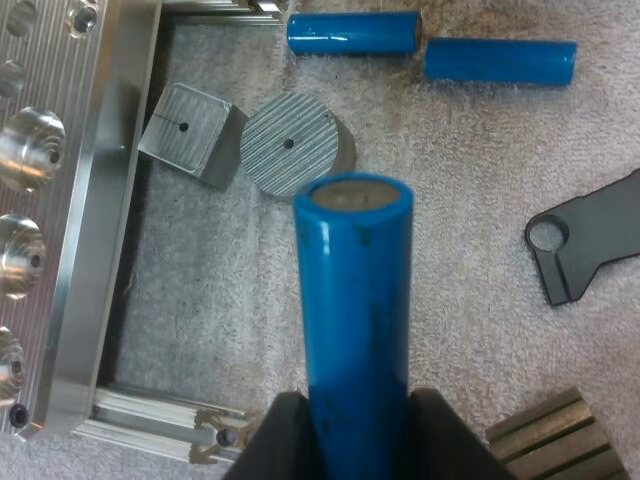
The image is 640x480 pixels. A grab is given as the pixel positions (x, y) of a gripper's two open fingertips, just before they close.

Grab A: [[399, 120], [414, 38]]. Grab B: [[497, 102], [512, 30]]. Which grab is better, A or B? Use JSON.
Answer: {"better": "B", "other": "slips"}

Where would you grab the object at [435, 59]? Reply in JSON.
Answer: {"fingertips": [[490, 108], [505, 23]]}

